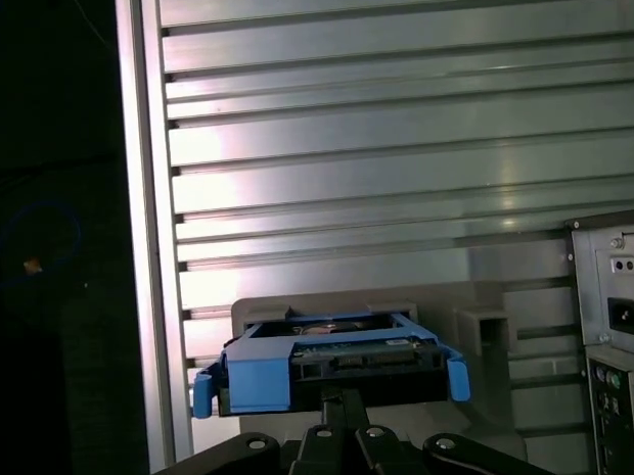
the surface at (x=210, y=351) → the disk at (x=328, y=368) length (m):
0.183
the surface at (x=21, y=160) → the surface at (x=557, y=325) length (m):
1.366
the surface at (x=543, y=69) → the surface at (x=92, y=422) length (m):
1.297
the surface at (x=91, y=24) → the surface at (x=491, y=151) length (m):
1.286
depth margin the surface at (x=91, y=24) over the surface at (x=210, y=351) (m):
0.848
